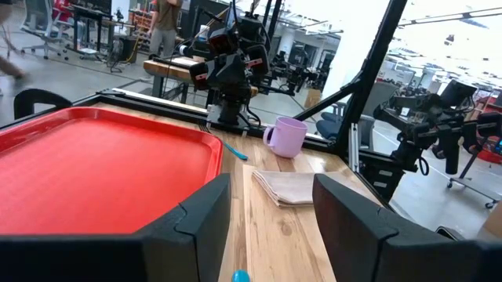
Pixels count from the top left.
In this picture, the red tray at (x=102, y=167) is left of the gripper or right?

Left.

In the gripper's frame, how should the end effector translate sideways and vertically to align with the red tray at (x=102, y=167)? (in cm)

Left 26.1 centimeters, down 12.5 centimeters.

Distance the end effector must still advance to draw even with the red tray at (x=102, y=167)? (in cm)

Roughly 28.4 centimeters.

